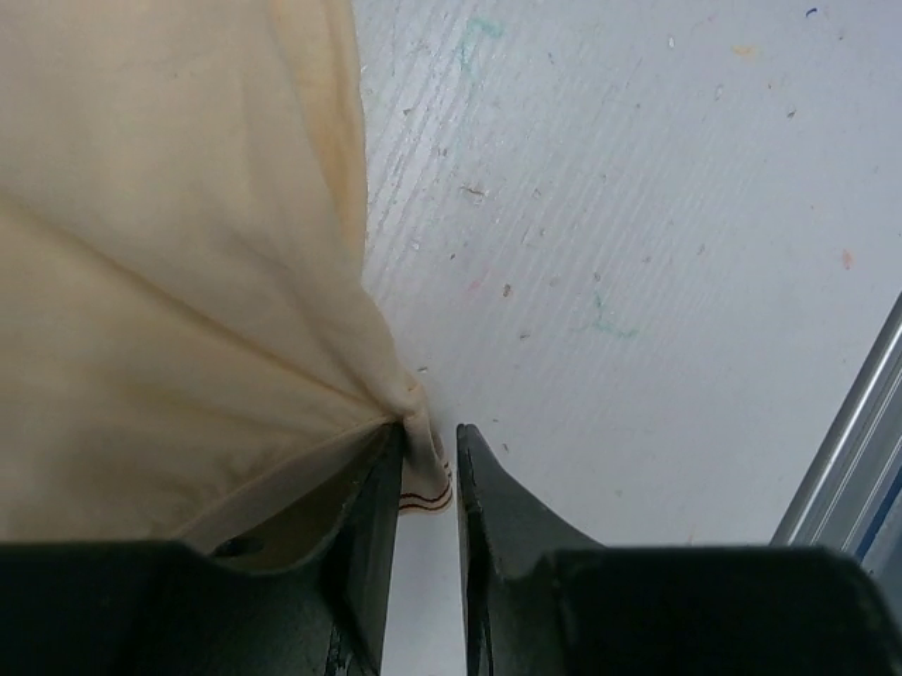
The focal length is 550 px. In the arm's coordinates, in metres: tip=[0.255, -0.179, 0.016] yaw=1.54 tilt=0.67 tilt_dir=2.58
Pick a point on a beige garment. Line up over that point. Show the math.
Beige garment: pixel (199, 362)
Spot straight below the gripper: (423, 425)
Offset right in the image ≈ -0.054 m
Offset up in the image ≈ 0.026 m
Image right, in the arm's axes = (cos(yaw), sin(yaw)) = (cos(1.54), sin(1.54)) = (0.031, 1.000)
Image up, in the arm's axes = (-sin(yaw), cos(yaw)) = (-1.000, 0.031)
Move = offset right * image right + offset up * image up = -0.054 * (0.031, 1.000) + 0.026 * (-1.000, 0.031) = (-0.028, -0.053) m
Target = tip + move = (0.255, -0.179) + (-0.028, -0.053) = (0.227, -0.232) m
Length of the move = sqrt((-0.028)^2 + (-0.053)^2) = 0.060 m
Lined up before moving (within 0.02 m)? 0.060 >= 0.02, so no
